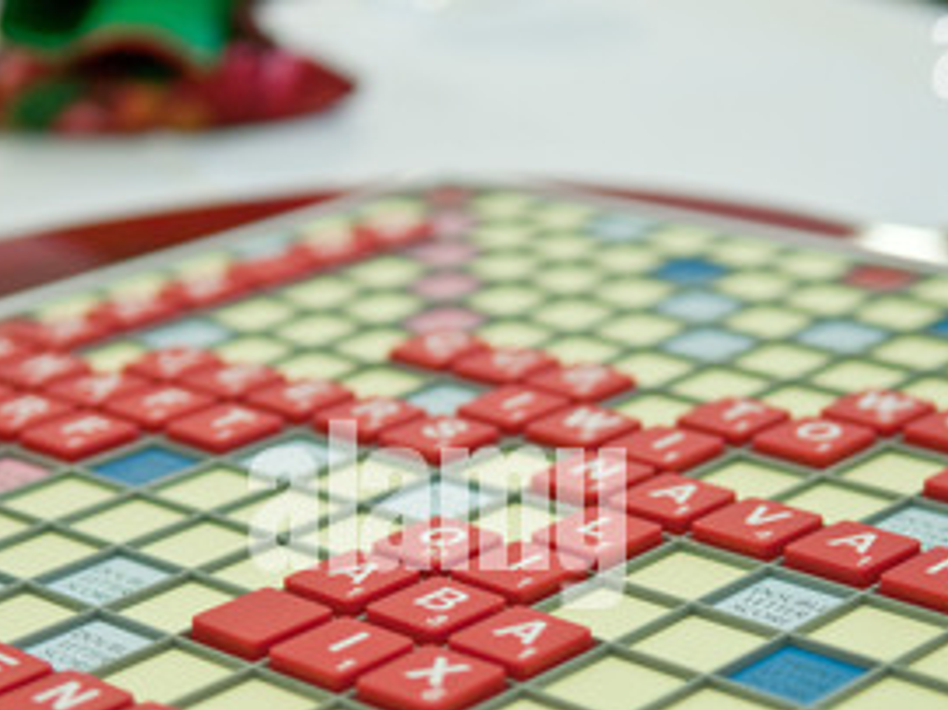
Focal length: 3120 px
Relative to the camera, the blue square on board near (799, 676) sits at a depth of 0.50 m.
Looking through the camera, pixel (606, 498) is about 0.58 m away.
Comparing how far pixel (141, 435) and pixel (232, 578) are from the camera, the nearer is pixel (232, 578).
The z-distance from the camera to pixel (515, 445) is 0.62 m.
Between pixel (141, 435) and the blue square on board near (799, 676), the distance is 0.19 m.
